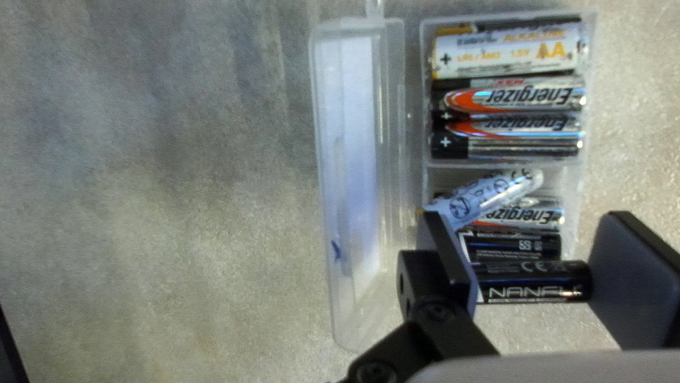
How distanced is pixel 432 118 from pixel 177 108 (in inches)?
4.85

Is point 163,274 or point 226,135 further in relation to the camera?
point 163,274

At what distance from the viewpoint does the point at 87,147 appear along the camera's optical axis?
260mm

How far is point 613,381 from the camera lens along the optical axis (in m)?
0.076

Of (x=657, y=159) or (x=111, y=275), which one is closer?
(x=657, y=159)

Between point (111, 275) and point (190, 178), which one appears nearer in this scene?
point (190, 178)

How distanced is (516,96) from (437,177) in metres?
0.041

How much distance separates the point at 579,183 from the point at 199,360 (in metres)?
0.216

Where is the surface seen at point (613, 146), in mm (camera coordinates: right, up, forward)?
(103, 17, 197)

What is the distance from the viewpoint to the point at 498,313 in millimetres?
227

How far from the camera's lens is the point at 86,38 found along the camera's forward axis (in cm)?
24.2

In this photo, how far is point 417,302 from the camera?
117 mm

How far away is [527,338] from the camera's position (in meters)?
0.227

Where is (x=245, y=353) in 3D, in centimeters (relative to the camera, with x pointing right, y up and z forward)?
(-5.2, -8.9, 27.2)

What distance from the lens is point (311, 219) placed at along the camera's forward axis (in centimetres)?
23.8

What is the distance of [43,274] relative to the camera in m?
0.295

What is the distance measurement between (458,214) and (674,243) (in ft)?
0.293

